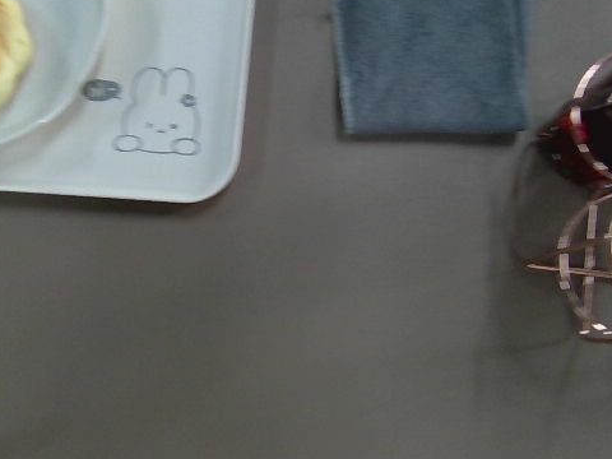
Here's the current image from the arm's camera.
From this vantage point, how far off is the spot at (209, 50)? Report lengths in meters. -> 0.423 meters
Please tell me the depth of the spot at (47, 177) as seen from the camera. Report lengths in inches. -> 16.0 inches
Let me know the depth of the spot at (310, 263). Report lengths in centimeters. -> 40.0 centimeters
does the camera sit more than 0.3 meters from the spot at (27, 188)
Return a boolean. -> true
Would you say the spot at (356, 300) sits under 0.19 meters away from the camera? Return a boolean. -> false
